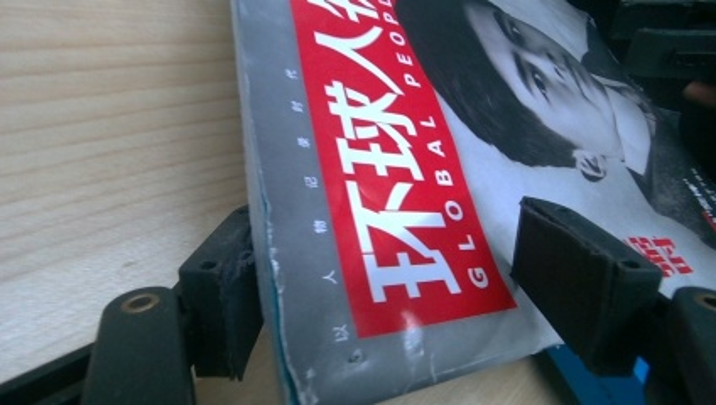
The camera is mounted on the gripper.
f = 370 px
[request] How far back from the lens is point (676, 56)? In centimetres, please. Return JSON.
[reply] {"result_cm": 19.4}
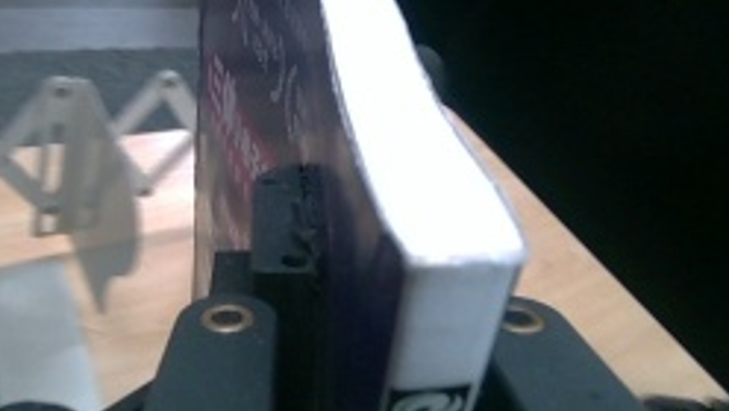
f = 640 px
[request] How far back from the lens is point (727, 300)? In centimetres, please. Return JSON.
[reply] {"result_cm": 119.9}
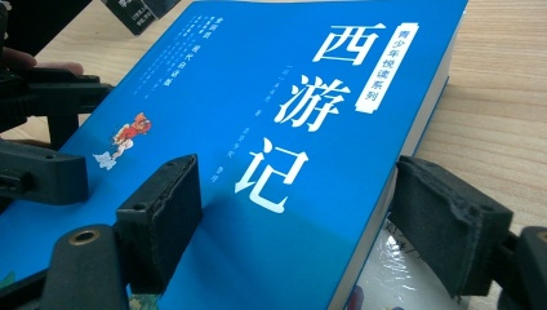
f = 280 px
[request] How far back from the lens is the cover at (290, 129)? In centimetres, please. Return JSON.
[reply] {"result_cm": 9.5}
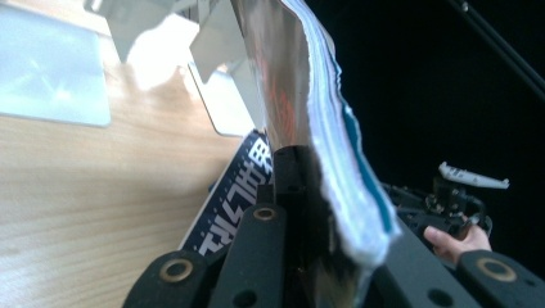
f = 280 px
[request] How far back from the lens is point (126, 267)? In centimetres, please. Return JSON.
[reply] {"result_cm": 21.4}
